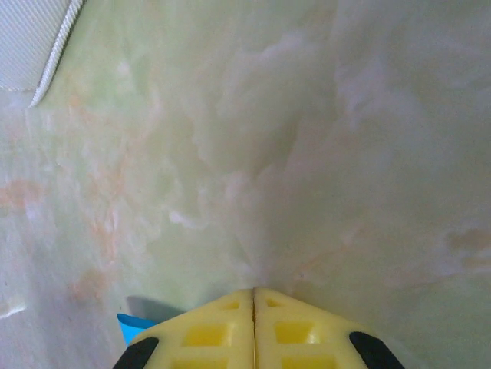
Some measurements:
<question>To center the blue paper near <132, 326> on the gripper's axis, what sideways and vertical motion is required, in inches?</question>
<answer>Move the gripper 2.2 in to the left and 1.8 in down.</answer>
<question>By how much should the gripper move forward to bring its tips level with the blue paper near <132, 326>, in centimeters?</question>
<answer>It's 2.8 cm.</answer>
